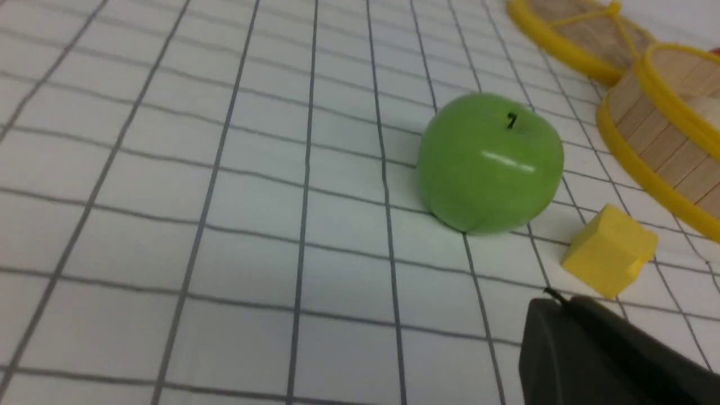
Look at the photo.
| width (the green apple) | 3.0 inches |
| the yellow cube camera range | 11.1 inches |
| the yellow cube @ (x=613, y=246) → the green apple @ (x=491, y=158) length | 3.6 inches |
